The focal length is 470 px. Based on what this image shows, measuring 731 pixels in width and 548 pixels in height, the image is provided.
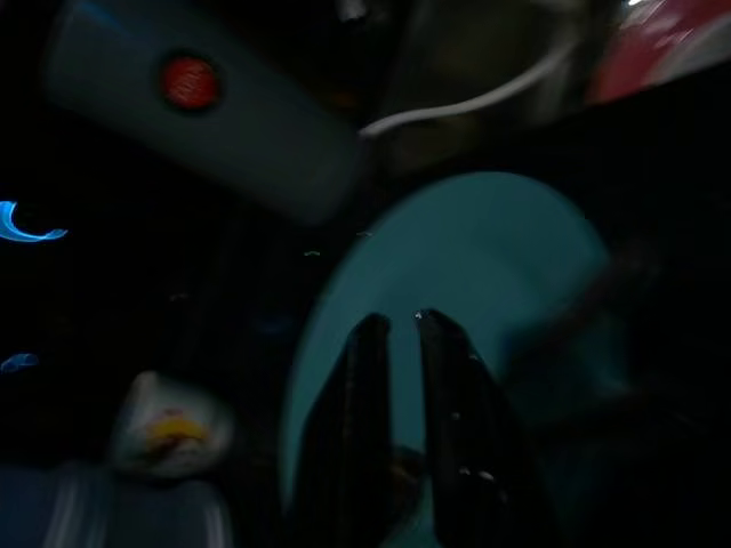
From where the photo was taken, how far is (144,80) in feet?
1.13

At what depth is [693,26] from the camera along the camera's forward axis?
0.42 m

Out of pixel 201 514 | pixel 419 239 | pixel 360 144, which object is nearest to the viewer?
pixel 419 239

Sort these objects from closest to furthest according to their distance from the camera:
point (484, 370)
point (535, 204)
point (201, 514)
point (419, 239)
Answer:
point (484, 370) < point (535, 204) < point (419, 239) < point (201, 514)

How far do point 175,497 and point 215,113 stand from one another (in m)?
0.32

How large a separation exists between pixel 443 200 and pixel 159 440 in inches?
12.38

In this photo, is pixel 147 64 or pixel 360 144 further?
pixel 360 144

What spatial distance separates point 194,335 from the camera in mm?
493

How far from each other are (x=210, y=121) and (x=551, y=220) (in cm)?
28.4

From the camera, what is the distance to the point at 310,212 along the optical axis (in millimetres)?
445

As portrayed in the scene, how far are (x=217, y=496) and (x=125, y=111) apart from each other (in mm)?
313

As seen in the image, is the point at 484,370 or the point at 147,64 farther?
the point at 147,64

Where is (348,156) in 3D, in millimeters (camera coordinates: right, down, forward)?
(-12, -107, 436)

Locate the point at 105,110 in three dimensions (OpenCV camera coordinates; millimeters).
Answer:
(-195, -123, 357)

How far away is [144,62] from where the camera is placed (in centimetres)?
34.0

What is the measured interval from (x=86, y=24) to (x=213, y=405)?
32.1cm

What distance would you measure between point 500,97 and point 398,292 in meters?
0.32

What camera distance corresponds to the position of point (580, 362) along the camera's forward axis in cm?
15.7

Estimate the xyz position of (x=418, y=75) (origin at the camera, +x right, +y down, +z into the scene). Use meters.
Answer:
(0.062, -0.216, 0.515)

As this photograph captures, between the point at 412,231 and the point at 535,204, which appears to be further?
the point at 412,231

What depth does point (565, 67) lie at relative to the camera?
53.7 cm

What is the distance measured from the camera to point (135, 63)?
0.34 metres

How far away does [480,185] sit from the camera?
0.802 feet
